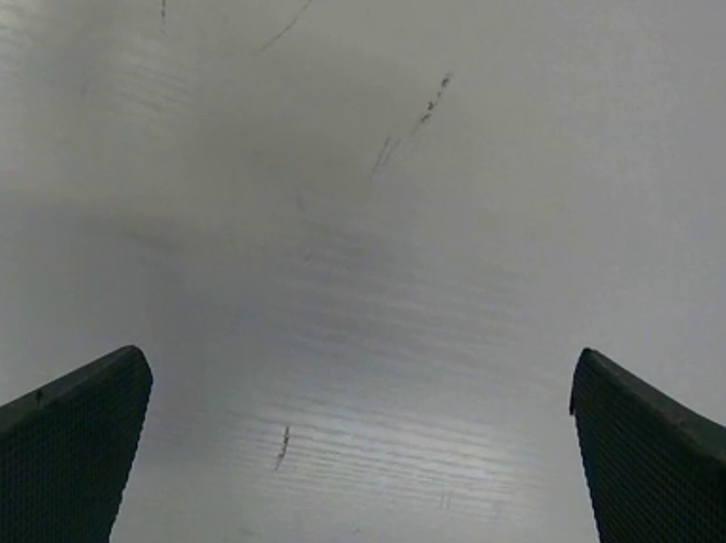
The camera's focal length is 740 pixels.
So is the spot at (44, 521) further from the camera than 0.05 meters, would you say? Yes
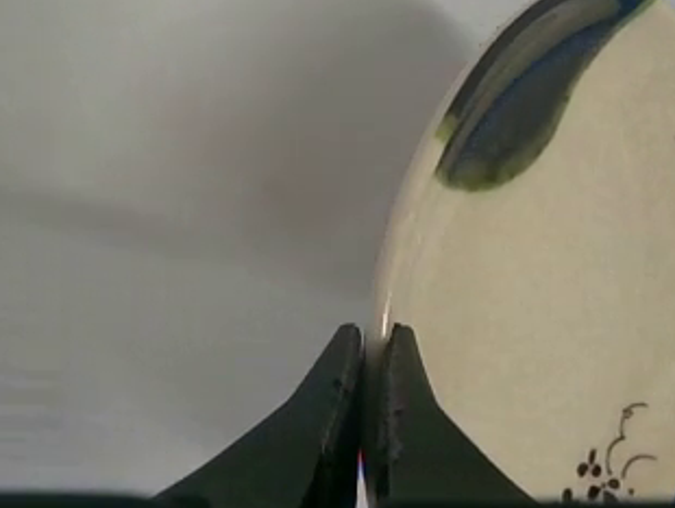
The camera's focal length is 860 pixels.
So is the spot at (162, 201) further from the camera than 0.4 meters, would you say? No
